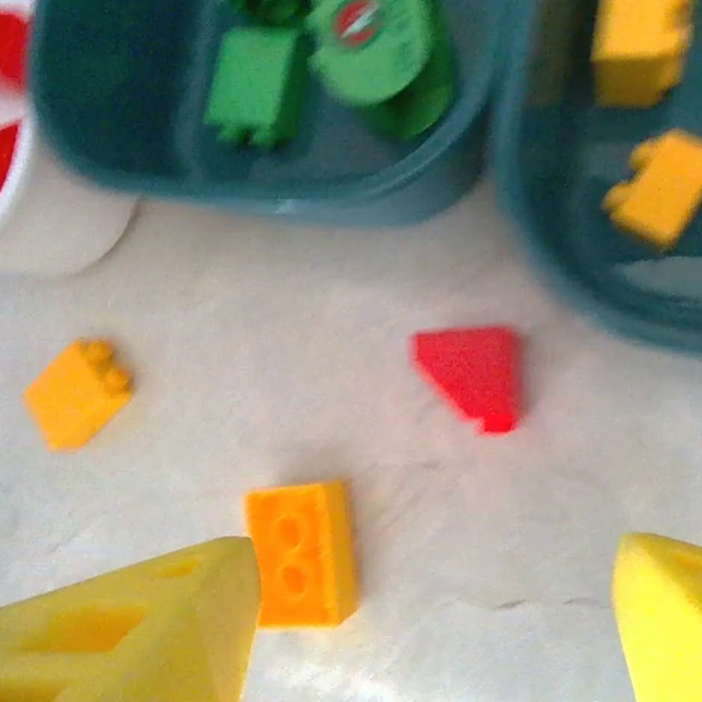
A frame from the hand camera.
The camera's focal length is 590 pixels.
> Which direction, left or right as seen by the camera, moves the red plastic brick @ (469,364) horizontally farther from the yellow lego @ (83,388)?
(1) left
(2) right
(2)
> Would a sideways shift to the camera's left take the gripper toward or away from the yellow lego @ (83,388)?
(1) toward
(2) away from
(1)
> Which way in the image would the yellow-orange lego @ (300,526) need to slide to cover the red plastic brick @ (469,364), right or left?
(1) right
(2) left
(1)
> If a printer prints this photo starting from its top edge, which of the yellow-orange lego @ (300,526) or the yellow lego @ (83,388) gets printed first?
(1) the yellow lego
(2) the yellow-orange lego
(1)
